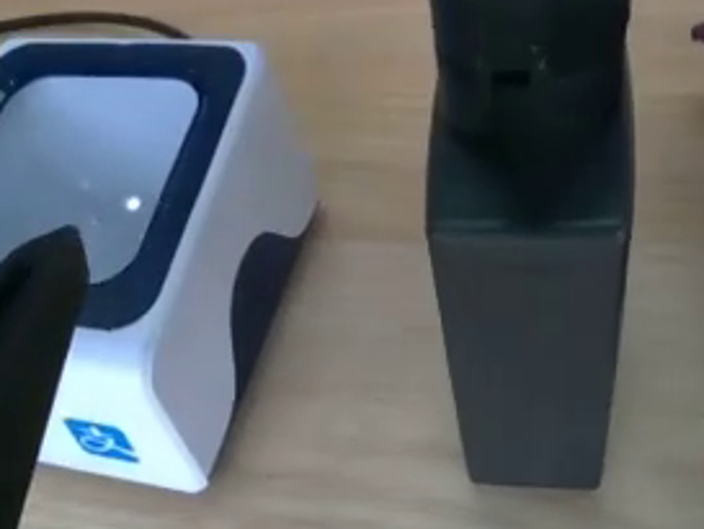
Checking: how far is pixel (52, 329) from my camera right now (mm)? About 110mm
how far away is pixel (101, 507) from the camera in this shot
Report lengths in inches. About 9.5in
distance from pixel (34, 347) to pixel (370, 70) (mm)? About 259mm
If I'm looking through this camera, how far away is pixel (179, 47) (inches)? About 9.9in
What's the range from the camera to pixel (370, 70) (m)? About 0.342m
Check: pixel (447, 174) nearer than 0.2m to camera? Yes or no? Yes
